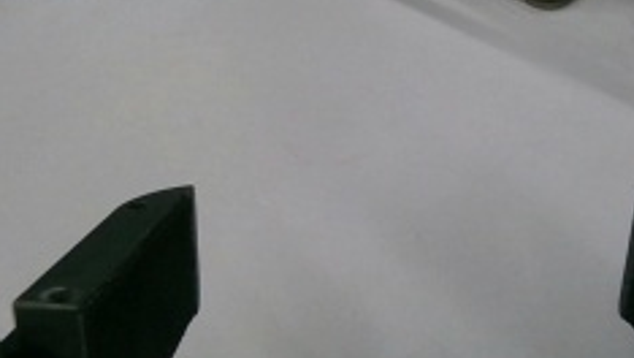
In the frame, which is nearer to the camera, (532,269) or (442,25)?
(532,269)

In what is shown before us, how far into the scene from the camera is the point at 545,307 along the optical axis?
142mm

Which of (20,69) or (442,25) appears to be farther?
(20,69)

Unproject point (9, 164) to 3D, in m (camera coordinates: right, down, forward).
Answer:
(-0.114, -0.006, 0.226)

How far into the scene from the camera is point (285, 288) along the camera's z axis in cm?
16.3

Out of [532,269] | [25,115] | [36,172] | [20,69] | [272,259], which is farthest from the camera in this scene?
[20,69]

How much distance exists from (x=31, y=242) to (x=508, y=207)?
15.0cm

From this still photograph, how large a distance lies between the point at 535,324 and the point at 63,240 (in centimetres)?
14.5

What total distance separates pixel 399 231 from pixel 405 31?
0.100 meters

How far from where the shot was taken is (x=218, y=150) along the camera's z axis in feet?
0.681

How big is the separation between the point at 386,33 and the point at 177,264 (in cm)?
17.0

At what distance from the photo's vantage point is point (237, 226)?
182mm

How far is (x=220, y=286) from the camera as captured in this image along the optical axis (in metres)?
0.168

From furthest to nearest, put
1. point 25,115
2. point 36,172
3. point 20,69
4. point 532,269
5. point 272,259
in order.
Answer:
point 20,69
point 25,115
point 36,172
point 272,259
point 532,269

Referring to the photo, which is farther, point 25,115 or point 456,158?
point 25,115

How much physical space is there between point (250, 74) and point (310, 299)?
0.108m

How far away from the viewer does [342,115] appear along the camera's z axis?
207 mm

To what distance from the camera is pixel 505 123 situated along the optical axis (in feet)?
0.616

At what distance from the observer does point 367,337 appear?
147mm

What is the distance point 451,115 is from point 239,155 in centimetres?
7.3

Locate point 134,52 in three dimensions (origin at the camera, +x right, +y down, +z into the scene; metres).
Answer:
(-0.079, -0.055, 0.262)

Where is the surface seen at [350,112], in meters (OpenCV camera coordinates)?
(0.012, -0.023, 0.207)

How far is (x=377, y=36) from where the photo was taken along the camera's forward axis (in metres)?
0.235
